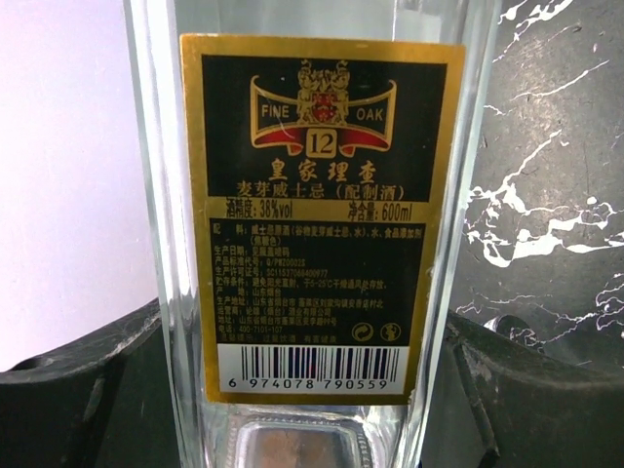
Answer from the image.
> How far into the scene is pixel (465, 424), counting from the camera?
9.2 cm.
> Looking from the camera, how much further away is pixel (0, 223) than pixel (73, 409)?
50.1 cm.
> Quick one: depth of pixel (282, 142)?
7.0 cm.
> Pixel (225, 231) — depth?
7.5 cm.
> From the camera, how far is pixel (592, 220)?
22.8 cm.
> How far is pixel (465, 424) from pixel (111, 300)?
63.9 cm.
